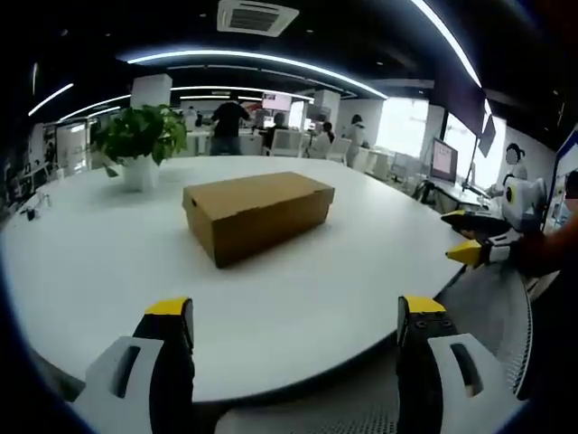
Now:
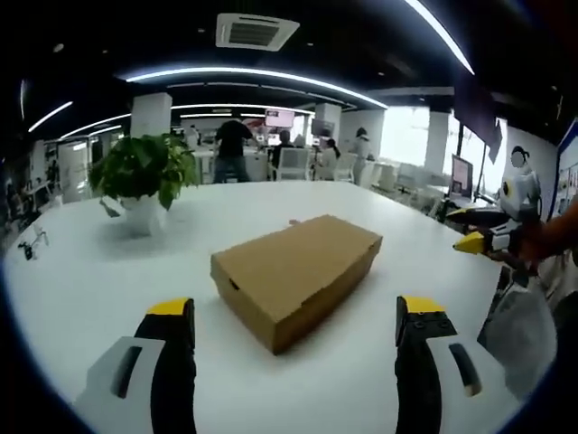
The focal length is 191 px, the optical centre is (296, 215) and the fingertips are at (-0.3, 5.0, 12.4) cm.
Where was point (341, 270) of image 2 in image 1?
[278, 200]
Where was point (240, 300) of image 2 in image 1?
[197, 216]
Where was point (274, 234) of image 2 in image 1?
[239, 178]
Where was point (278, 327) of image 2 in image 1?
[216, 229]
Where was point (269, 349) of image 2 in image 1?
[214, 261]
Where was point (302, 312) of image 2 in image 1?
[243, 228]
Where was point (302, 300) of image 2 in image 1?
[238, 210]
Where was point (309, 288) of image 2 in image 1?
[248, 206]
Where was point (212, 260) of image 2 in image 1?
[184, 192]
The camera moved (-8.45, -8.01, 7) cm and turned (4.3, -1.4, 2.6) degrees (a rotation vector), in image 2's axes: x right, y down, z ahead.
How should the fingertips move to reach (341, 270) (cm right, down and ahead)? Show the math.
In image 1: (278, 200)
Lens distortion: small
Corrected for the turn = (278, 200) rotated by (-4.3, 1.4, -2.6) degrees = (282, 215)
Disparity in x = 282 − 341 = -59 px
Pixels from centre = 282 − 296 = -14 px
Depth = (focal length × move right − pixels from centre × move ahead) / disparity = (191 × (-8.45) − (-14) × 7) / (-59) = (-1613.95 − (-98)) / (-59) = -1515.95 / (-59) = 25.7 cm
Right of the camera ≈ 6.4 cm
Down from the camera ≈ 7.8 cm
Offset = (right, down, depth) − fingertips = (6.4, 7.8, 25.7) − (-0.3, 5.0, 12.4) = (6.7, 2.8, 13.3) cm
If I closed now, would that point be between the fingertips? no
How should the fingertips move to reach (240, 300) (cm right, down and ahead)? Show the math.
In image 1: (197, 216)
Lens distortion: too large to triangulate
Depth ≈ 22.5 cm
Right of the camera ≈ -7.3 cm
Down from the camera ≈ 11.2 cm
Offset = (right, down, depth) − fingertips = (-7.3, 11.2, 22.5) − (-0.3, 5.0, 12.4) = (-7.0, 6.2, 10.1) cm
If I closed now, would that point be between the fingertips? no
